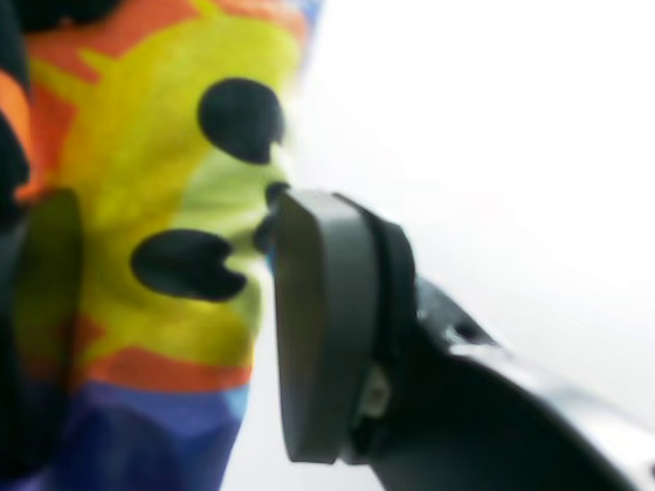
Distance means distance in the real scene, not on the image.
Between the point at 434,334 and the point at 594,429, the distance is 2.1cm.
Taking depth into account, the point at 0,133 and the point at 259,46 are 4.8cm apart.
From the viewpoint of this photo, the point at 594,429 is 6.9cm away.
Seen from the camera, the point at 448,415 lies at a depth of 8.2cm.
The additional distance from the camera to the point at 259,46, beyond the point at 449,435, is 3.4cm.
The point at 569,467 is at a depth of 6.7cm.
